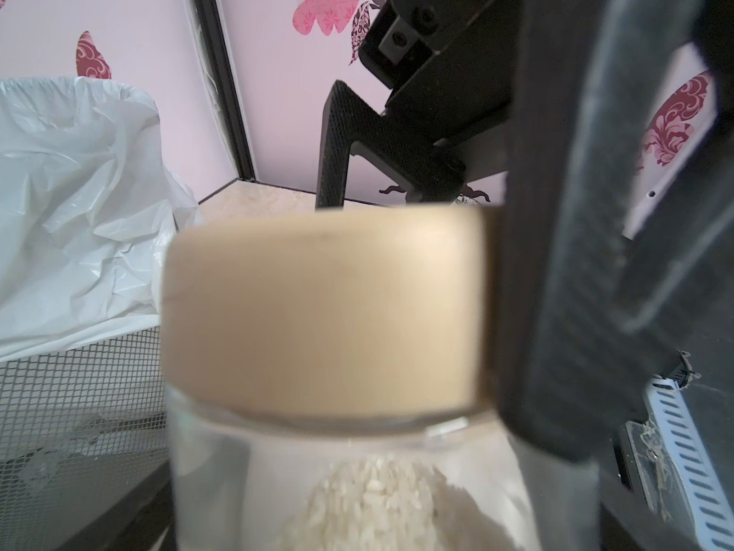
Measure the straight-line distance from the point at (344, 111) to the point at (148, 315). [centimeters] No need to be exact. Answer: Approximately 14cm.
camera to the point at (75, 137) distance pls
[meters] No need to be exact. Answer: Its depth is about 0.13m.
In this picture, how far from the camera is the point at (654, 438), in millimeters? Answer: I'd estimate 310mm.
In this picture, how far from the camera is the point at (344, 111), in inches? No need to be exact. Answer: 4in, roughly.
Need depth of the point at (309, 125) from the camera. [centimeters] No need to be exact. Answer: I'd estimate 71cm.
